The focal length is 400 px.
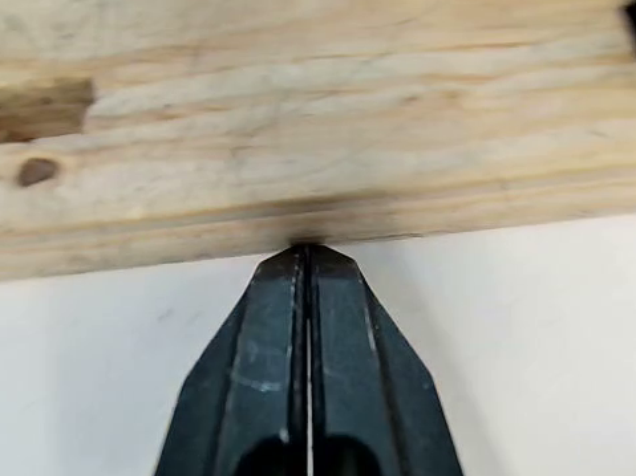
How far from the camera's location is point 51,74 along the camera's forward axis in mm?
90

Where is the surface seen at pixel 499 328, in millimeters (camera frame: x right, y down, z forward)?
(42, 21, 95)

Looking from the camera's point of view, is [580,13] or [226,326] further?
[580,13]

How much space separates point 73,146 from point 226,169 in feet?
0.11

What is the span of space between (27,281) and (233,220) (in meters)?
0.05

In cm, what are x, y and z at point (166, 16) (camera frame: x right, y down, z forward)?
(-3.5, -5.2, 9.4)

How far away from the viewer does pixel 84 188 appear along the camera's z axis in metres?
0.09

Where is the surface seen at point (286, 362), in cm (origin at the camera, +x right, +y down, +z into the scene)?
(-0.5, 1.9, 6.0)

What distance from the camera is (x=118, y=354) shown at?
8.5 cm

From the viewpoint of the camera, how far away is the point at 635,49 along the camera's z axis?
9.7 centimetres

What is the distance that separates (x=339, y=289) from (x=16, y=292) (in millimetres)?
74

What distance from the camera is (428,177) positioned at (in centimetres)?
9.1

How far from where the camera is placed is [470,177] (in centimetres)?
9.1

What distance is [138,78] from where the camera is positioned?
91 millimetres

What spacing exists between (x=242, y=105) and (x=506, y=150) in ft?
0.20

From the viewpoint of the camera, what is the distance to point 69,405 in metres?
0.08

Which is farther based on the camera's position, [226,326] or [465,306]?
[465,306]

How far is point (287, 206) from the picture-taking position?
0.291 feet

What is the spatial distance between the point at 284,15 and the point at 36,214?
0.232 feet

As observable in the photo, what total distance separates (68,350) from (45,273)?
0.02m
